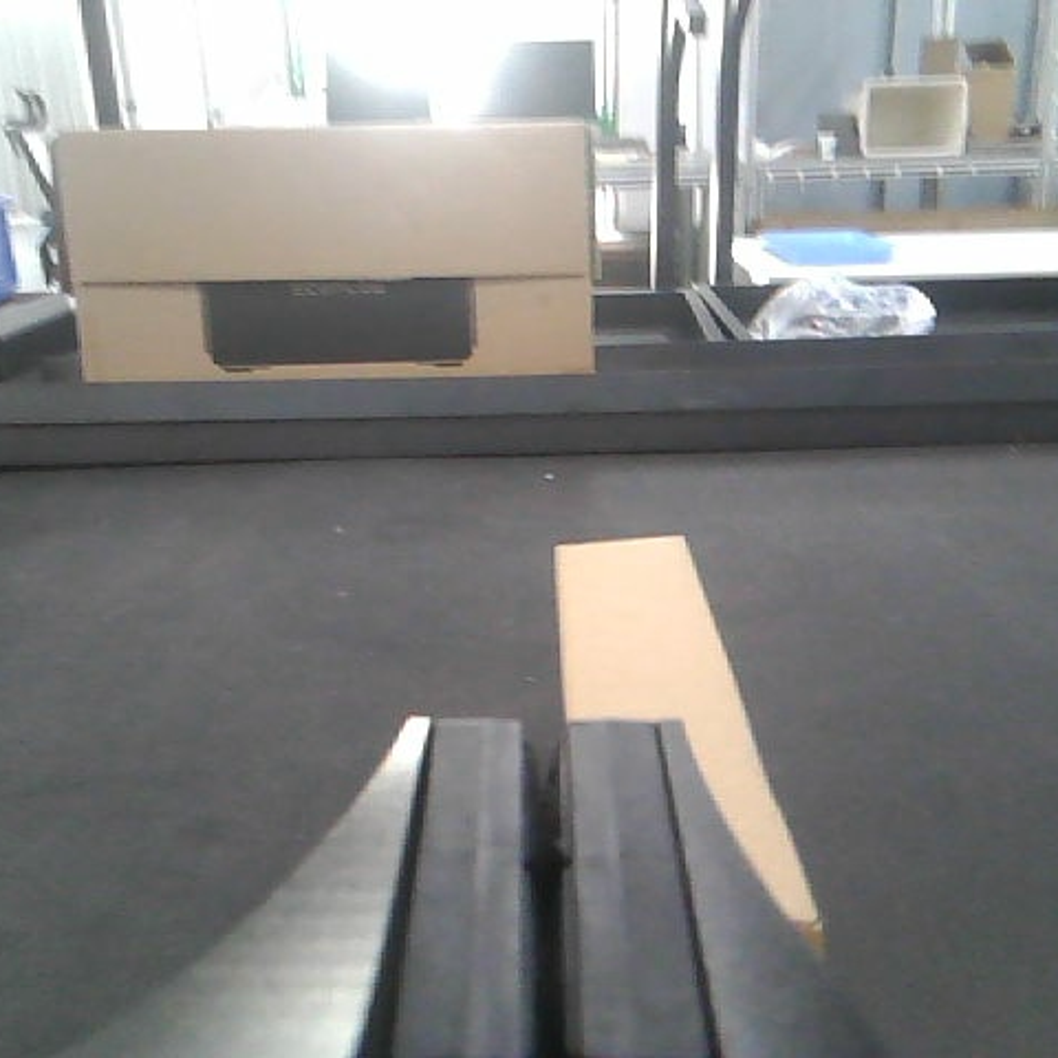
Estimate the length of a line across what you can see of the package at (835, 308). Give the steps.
Physical span: about 26.3 cm
Endpoints: (761, 308), (933, 308)
Span in pixels = 933 - 761 = 172 px
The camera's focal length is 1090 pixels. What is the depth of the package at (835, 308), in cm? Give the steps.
Distance from the camera = focal length * physical span / span in pixels = 1090 * 26.3 / 172 = 166.7 cm
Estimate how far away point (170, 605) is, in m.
0.75
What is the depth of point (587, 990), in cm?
7.6
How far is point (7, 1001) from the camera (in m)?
0.43
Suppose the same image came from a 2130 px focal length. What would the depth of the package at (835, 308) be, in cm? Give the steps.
Distance from the camera = focal length * physical span / span in pixels = 2130 * 26.3 / 172 = 325.7 cm
